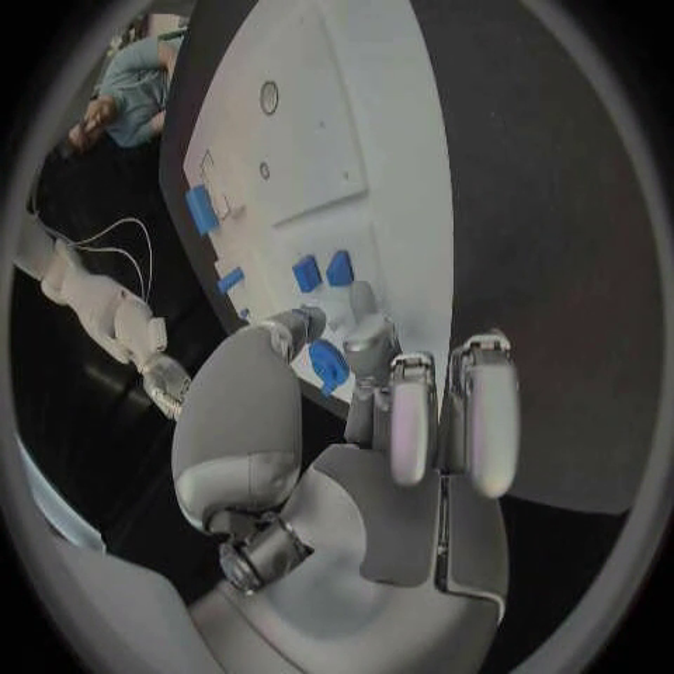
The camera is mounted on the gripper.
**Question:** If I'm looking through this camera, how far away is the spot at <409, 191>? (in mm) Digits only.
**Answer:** 97

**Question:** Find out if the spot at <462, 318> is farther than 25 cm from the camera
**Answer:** no

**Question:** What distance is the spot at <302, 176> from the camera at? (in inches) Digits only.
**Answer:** 4.8

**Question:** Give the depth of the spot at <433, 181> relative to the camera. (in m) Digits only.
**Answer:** 0.086

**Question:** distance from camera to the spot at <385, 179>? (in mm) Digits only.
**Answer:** 100

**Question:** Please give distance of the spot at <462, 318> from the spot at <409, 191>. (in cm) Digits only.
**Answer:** 7.9

